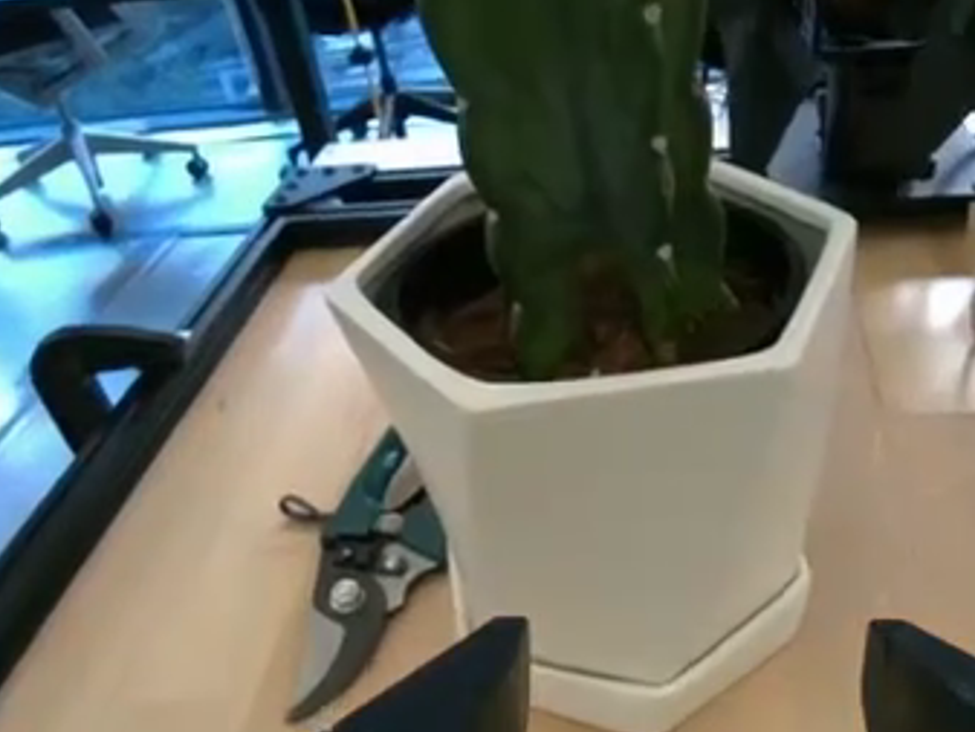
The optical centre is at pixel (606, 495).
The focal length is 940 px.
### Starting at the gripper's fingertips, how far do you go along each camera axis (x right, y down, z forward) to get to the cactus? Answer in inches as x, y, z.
-0.8, -4.7, 3.7

